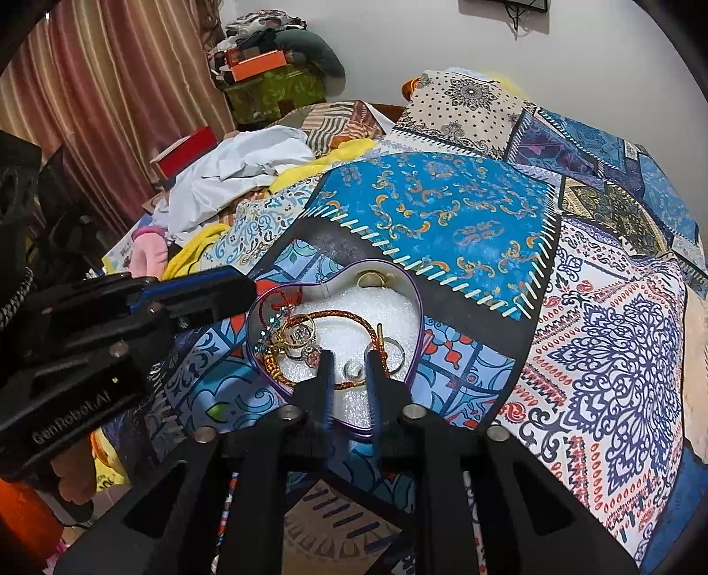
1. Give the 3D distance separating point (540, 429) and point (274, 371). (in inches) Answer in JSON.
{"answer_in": 5.4}
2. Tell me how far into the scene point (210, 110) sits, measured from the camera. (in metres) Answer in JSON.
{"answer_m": 1.236}
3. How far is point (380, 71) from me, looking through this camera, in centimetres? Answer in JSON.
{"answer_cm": 112.3}
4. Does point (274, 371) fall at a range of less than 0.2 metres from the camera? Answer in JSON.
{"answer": true}
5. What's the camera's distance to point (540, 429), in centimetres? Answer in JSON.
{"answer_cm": 8.8}
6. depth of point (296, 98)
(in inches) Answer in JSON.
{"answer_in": 47.9}
